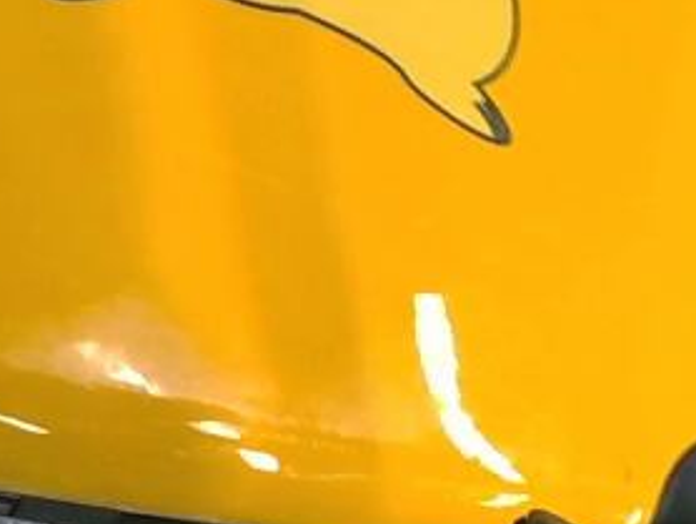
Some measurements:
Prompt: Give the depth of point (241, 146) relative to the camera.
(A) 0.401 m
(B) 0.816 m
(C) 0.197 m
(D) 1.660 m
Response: (C) 0.197 m

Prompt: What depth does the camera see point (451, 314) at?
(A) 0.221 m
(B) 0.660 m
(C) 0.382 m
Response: (A) 0.221 m

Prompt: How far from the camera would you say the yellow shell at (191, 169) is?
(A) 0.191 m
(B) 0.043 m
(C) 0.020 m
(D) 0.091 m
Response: (A) 0.191 m

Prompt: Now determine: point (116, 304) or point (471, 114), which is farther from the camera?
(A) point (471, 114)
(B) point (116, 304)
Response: (A) point (471, 114)

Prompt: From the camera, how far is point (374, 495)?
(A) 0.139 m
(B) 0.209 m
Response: (B) 0.209 m

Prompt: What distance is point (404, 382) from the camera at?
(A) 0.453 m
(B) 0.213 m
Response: (B) 0.213 m

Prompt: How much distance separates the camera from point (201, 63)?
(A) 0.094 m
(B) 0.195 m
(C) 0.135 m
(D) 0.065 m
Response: (B) 0.195 m

